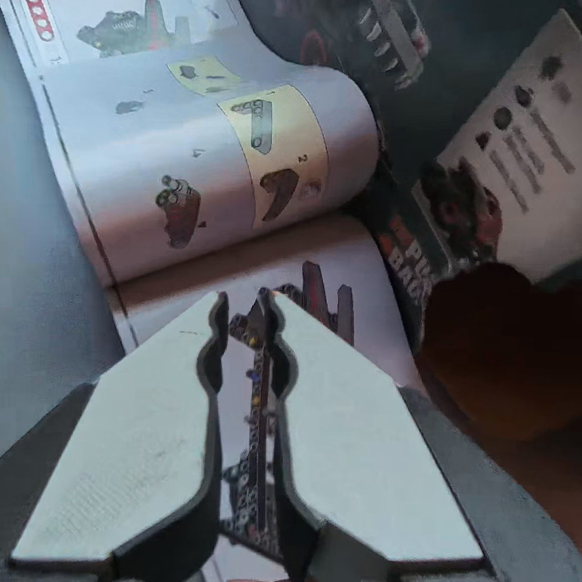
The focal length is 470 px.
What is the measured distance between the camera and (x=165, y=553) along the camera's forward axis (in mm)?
62

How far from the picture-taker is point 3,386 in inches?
7.40

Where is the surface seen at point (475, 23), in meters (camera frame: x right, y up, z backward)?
(0.051, 0.075, -0.151)

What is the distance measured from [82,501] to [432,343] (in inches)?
7.82

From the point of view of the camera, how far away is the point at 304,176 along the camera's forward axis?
0.202 m

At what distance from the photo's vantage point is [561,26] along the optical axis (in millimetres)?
129

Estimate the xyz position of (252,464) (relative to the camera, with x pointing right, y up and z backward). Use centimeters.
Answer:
(-1.8, -7.8, -19.7)

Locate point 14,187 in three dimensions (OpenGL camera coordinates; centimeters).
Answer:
(-13.7, 4.9, -22.3)

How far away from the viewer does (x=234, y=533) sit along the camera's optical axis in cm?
18.6

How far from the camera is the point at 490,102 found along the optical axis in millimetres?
153

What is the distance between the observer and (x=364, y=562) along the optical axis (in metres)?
0.062

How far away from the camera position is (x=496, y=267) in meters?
0.257

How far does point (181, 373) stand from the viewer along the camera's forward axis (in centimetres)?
9.5
